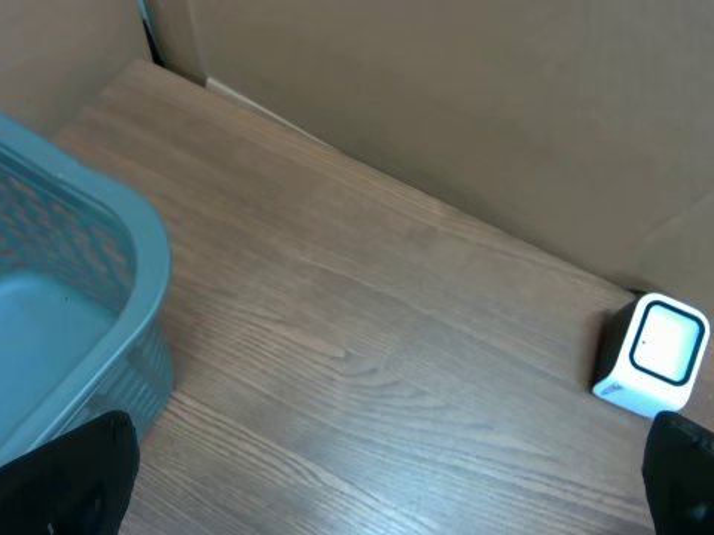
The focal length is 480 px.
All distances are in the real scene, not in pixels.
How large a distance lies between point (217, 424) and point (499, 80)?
464 millimetres

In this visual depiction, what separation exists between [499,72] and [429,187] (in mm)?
215

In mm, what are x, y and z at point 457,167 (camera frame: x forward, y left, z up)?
(625, -131, 131)

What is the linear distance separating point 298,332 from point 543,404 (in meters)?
0.301

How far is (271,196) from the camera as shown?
638 mm

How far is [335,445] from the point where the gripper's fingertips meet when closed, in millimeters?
446

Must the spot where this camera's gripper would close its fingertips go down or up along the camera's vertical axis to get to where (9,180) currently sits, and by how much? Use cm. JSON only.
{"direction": "up", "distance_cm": 9.6}

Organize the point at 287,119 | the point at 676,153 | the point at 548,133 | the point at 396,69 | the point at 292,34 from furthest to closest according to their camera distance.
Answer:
1. the point at 287,119
2. the point at 292,34
3. the point at 396,69
4. the point at 548,133
5. the point at 676,153

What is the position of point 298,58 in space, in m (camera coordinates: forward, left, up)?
(0.616, 0.074, 0.265)

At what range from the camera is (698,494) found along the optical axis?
2.74 inches

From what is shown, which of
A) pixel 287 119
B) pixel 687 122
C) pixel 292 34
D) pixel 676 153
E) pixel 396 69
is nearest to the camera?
pixel 687 122

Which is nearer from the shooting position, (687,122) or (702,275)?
(687,122)

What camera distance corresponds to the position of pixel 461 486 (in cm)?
50.8

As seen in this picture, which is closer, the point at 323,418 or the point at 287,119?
the point at 323,418

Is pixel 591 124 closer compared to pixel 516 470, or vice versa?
pixel 591 124

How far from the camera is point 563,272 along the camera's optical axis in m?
0.642

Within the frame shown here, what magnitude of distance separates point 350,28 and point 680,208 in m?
0.416

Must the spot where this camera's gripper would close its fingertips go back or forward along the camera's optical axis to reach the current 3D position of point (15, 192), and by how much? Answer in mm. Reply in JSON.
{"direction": "forward", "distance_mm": 277}

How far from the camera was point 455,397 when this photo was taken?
54.9 cm

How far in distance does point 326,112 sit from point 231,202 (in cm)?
18.1

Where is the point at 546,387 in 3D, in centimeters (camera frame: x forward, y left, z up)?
(56.7, -22.8, -14.4)

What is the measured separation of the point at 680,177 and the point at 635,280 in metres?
0.189

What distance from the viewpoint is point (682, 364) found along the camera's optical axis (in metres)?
0.521

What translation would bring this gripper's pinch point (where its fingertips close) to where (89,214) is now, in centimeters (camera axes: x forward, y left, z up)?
(21.6, 17.2, 6.7)

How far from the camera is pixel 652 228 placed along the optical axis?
1.788 ft

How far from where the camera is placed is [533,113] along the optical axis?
50.9 centimetres

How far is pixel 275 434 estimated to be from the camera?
511mm
